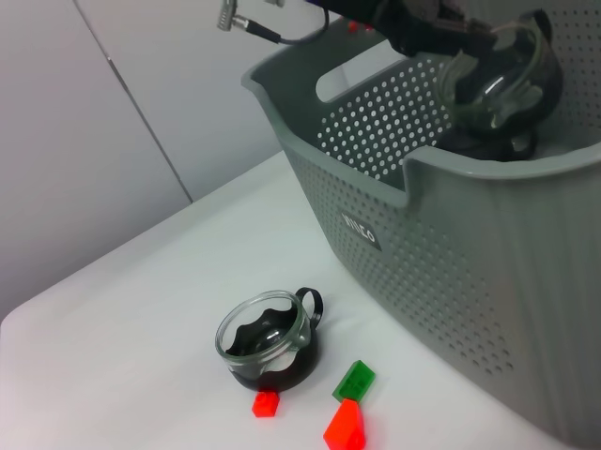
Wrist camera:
From where the camera sits, does the spot at (279, 134) lie nearer than the spot at (552, 172)? Reply YES or NO. NO
what is distance of the spot at (392, 294) to the camera
[millimeters] A rough figure will do. 403 millimetres
Which object, the spot at (38, 389) or the spot at (365, 365), has more distance to the camera? The spot at (38, 389)
